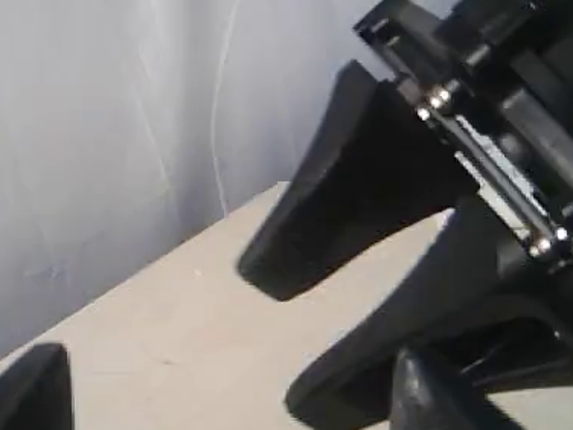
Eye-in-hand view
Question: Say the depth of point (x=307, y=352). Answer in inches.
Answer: Maybe 29.0 in.

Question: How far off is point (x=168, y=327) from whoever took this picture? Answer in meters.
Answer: It's 0.812 m away.

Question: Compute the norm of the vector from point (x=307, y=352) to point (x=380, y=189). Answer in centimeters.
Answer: About 51.6 cm.

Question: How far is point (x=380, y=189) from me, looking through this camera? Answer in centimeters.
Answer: 23.9 cm.

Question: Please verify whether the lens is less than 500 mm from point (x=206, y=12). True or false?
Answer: false

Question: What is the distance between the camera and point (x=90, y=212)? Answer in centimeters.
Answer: 99.7 cm from the camera.

